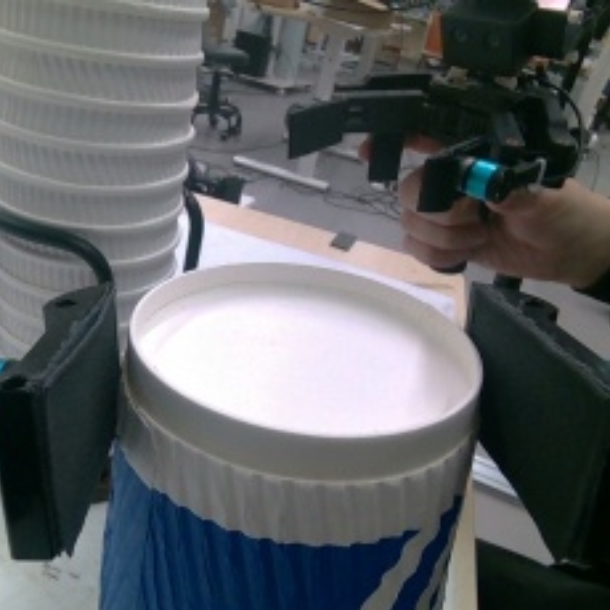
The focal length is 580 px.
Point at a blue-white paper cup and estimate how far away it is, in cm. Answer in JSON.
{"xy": [293, 454], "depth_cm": 7.2}
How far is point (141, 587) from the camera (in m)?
0.088
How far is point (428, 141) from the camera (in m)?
0.305
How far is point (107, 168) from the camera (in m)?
0.200
